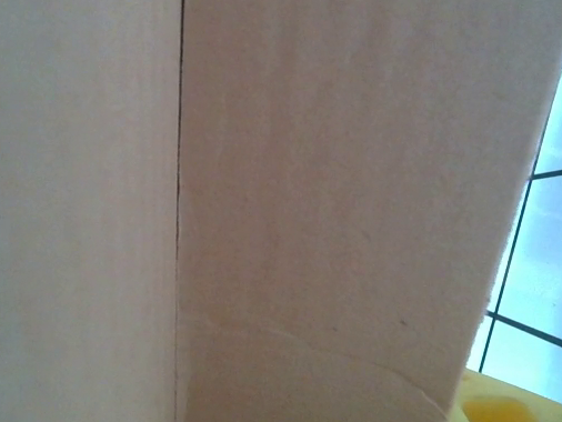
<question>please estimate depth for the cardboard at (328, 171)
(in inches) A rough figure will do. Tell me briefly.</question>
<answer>The z-distance from the camera to the cardboard at (328, 171) is 2 in.</answer>
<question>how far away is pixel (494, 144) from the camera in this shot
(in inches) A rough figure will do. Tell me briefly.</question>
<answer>Measured from the camera, pixel (494, 144) is 2 in away.</answer>
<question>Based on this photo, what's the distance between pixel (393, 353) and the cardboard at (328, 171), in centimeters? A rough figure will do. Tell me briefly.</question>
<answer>Straight-line distance, pixel (393, 353) to the cardboard at (328, 171): 3 cm.</answer>
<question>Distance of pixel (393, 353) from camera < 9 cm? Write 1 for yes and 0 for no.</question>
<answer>1</answer>
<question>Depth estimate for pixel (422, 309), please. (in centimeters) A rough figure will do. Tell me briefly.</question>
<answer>The distance between the lens and pixel (422, 309) is 6 cm.</answer>
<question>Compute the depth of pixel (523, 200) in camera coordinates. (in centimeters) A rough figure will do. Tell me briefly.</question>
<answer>In camera coordinates, pixel (523, 200) has a depth of 30 cm.</answer>
